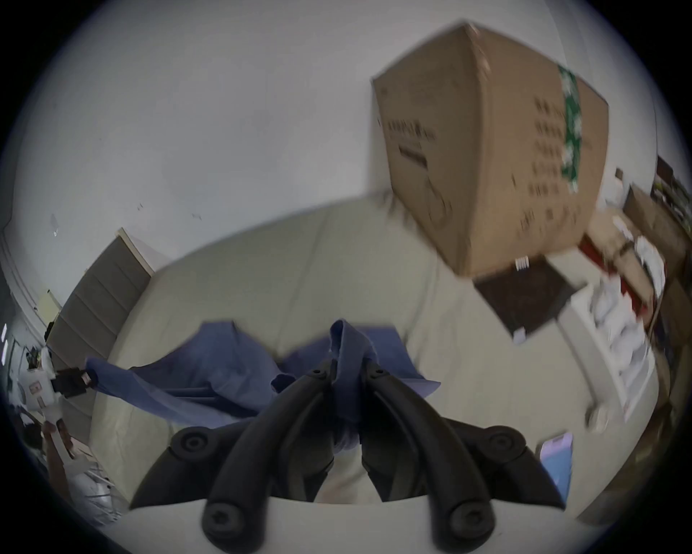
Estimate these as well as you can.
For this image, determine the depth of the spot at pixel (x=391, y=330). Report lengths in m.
Approx. 0.355 meters
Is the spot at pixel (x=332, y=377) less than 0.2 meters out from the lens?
Yes
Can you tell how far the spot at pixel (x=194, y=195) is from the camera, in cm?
Approx. 74.0 centimeters
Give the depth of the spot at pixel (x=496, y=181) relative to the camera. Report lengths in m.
Approx. 0.247 meters
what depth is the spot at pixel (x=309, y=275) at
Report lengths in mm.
Approx. 517 millimeters
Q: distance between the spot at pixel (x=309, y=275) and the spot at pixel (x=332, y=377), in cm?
Approx. 43.8 centimeters
